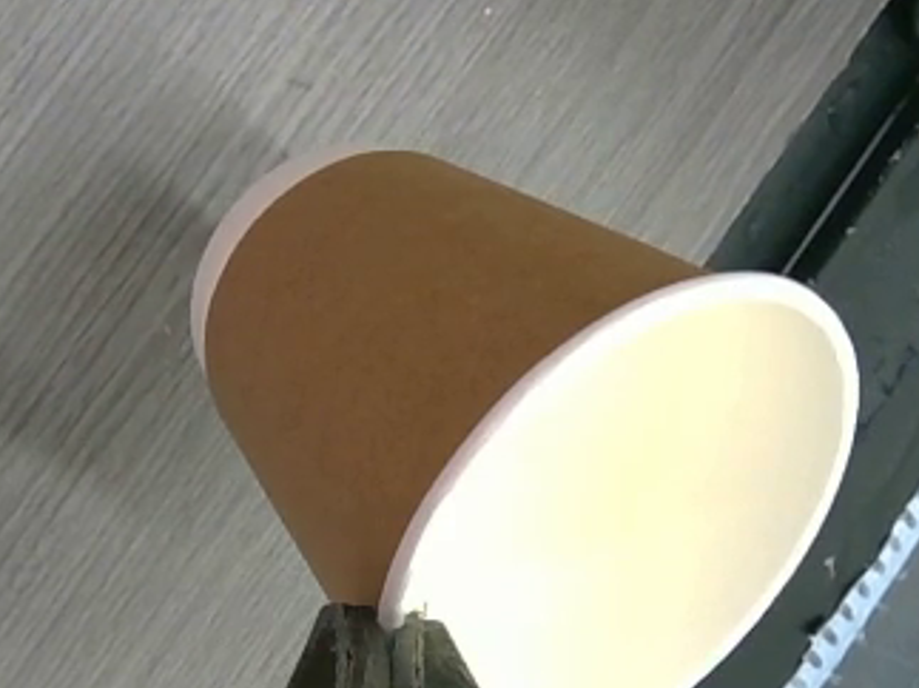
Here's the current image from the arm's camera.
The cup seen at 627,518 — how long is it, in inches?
I'd put the cup seen at 627,518 at 4.5 inches.
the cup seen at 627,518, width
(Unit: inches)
My estimate is 2.4 inches.
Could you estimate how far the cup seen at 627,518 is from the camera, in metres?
Depth: 0.192 metres.
